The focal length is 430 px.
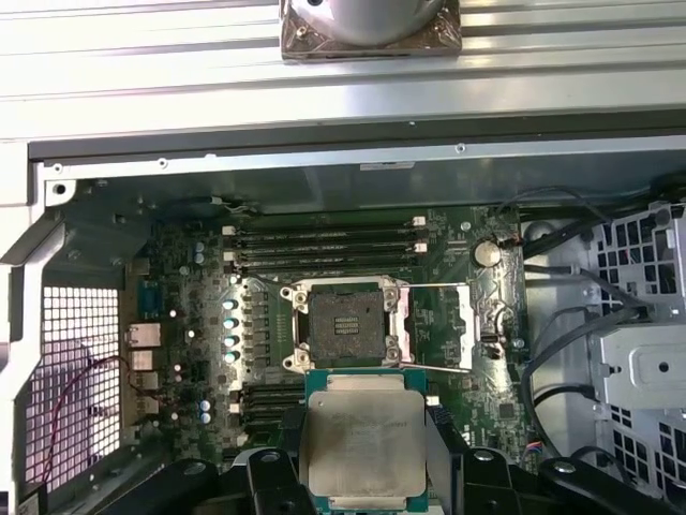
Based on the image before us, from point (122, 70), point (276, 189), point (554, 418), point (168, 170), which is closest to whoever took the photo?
point (168, 170)

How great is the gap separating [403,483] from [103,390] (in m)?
0.221

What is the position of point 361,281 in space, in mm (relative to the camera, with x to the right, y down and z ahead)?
(17, 15, 337)

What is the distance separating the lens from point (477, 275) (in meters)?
0.337

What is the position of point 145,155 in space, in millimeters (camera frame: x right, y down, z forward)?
(-91, -50, 198)

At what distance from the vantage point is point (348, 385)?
160 millimetres

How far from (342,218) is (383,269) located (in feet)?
0.172

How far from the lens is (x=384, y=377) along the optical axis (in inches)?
6.45

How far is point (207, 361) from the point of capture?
0.336m

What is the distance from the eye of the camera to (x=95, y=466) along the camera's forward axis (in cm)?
26.8

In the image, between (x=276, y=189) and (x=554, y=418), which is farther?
(x=554, y=418)

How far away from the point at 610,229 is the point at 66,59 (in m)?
0.435

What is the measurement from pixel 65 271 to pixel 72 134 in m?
0.087

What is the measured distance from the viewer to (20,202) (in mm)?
198

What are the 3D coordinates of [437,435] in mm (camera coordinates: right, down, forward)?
(31, 55, 135)

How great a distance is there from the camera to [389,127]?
0.641ft

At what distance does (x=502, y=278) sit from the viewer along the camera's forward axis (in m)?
0.337

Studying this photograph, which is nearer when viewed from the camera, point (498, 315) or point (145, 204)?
point (145, 204)

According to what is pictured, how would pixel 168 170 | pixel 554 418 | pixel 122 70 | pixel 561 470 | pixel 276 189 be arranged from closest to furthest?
pixel 561 470 < pixel 168 170 < pixel 276 189 < pixel 122 70 < pixel 554 418

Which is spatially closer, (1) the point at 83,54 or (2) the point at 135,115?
(2) the point at 135,115

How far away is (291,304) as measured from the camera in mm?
338

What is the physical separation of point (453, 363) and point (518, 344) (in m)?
0.052

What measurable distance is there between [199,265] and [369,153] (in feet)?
0.659
